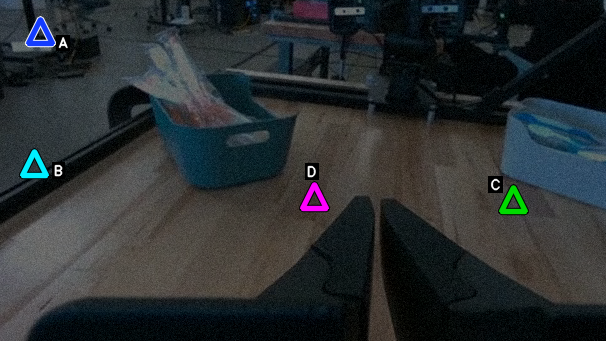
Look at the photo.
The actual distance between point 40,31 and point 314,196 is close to 470.1 centimetres.
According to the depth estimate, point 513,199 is 47.2 centimetres from the camera.
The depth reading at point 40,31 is 413.8 centimetres.
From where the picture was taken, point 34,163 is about 236.9 centimetres away.
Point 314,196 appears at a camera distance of 46.4 centimetres.
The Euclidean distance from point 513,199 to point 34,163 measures 257.1 centimetres.
